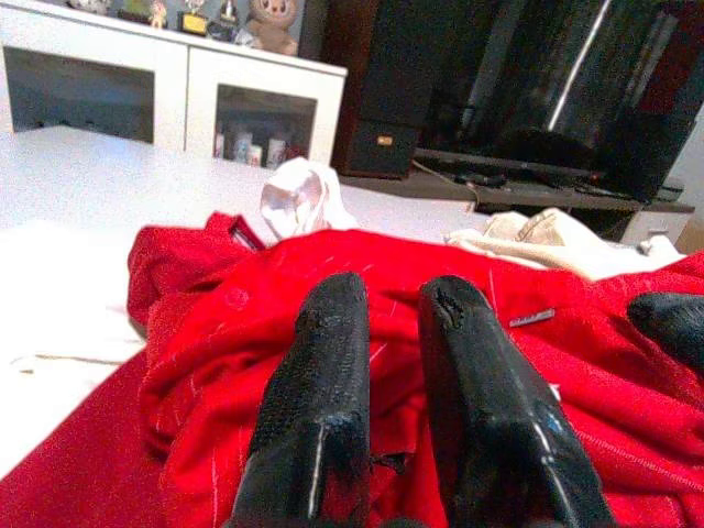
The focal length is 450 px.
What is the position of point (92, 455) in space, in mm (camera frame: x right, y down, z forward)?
(-103, 74, 174)

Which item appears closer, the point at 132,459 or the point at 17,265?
the point at 132,459

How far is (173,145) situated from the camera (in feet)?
3.294

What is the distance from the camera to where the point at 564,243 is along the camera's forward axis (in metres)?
0.507

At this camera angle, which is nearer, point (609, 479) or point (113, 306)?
point (609, 479)

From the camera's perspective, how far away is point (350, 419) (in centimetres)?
6.1

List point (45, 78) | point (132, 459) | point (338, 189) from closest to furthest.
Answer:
point (132, 459), point (338, 189), point (45, 78)

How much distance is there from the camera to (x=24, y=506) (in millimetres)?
155

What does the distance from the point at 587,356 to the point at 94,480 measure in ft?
0.635

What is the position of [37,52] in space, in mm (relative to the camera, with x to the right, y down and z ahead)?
(-601, -403, 840)

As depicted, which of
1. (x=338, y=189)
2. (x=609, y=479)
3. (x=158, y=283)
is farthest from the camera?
(x=338, y=189)

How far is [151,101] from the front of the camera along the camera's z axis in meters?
0.954

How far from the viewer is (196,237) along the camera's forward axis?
0.283m

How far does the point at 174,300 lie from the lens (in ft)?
0.719

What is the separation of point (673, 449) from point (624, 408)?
1.7cm

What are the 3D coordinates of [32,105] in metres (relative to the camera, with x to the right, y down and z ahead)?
(-0.643, -0.319, 0.883)

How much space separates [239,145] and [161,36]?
29.2 cm

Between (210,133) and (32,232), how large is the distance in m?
0.724

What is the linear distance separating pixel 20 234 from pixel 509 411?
42.1cm

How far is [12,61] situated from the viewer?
2.734 ft

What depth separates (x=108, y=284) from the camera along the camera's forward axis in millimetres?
318

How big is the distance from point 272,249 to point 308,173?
152 millimetres

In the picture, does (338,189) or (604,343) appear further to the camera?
(338,189)
